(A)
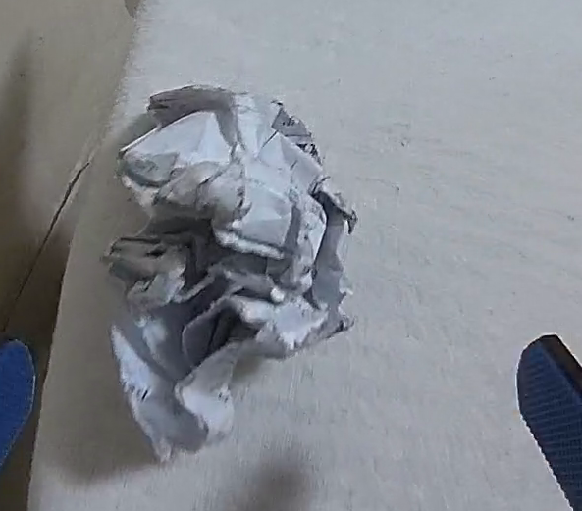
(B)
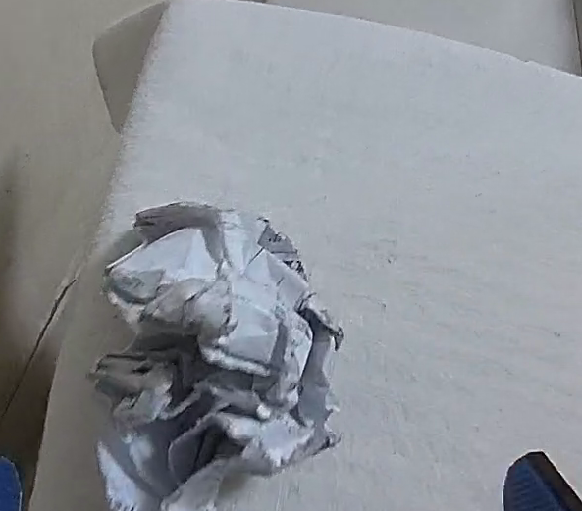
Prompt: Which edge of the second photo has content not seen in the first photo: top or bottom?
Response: top

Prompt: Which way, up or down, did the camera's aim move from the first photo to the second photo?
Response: up

